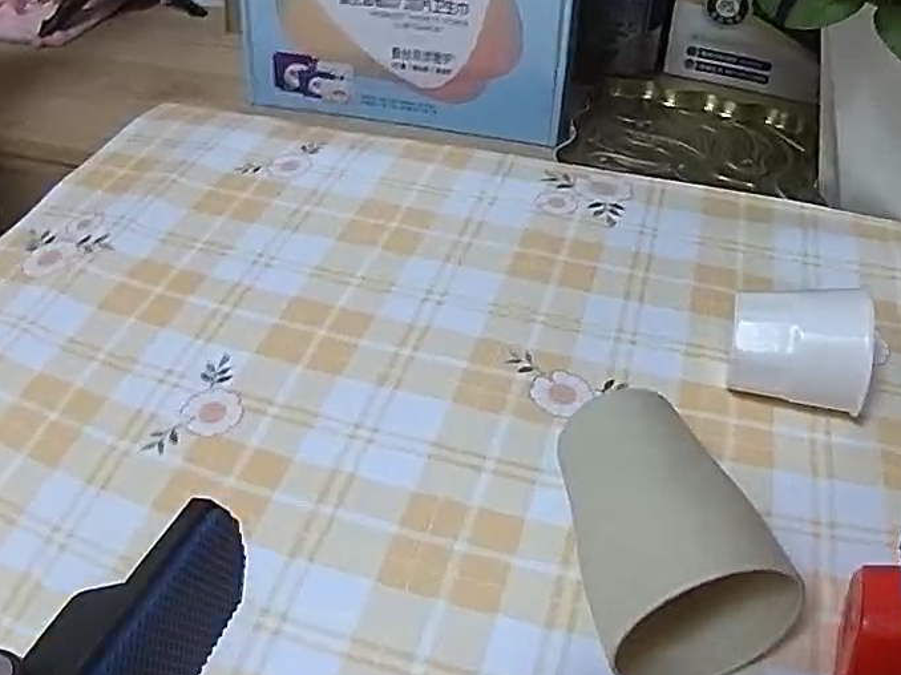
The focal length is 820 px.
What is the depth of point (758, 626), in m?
0.279
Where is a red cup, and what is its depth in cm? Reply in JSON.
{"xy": [887, 638], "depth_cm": 24.8}
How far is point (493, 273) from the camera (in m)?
0.464
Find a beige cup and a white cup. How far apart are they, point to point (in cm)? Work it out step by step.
Beige cup: at (675, 541), depth: about 25.3 cm
White cup: at (801, 346), depth: about 36.9 cm
Gap across the image: about 9.0 cm
Depth gap = 36.9 - 25.3 = 11.6 cm
Total distance = sqrt(gap across the image^2 + depth gap^2) = sqrt(9.0^2 + 11.6^2) = 14.7 cm
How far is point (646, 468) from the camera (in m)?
0.286
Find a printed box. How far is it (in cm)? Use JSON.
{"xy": [412, 0], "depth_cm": 59.2}
